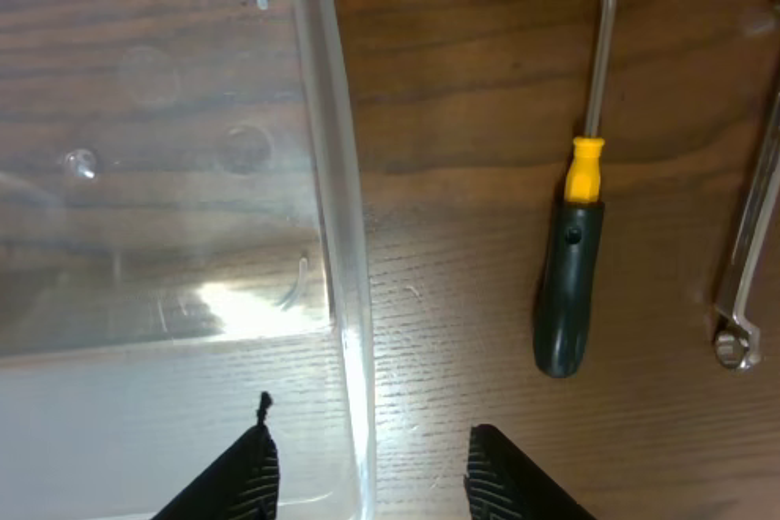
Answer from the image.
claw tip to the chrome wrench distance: 20.0 centimetres
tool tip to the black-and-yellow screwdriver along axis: 10.9 centimetres
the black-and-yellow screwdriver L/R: right
